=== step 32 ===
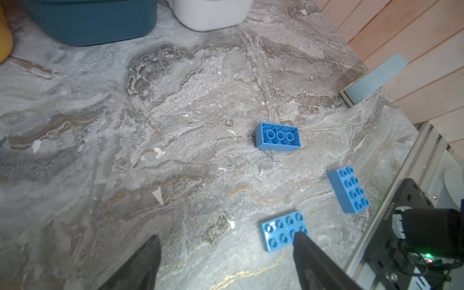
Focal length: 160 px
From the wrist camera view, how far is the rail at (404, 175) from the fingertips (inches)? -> 16.6 inches
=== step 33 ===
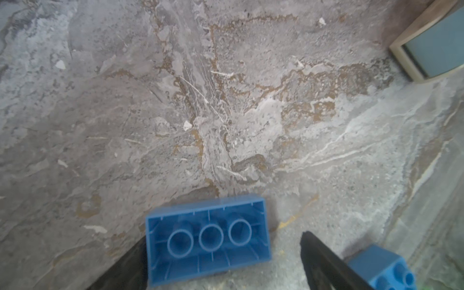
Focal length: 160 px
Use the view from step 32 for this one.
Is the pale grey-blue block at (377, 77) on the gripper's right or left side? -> right
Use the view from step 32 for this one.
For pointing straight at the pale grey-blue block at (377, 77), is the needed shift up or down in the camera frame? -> up
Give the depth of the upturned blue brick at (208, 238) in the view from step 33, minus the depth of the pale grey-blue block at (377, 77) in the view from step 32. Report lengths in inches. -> -8.4 inches
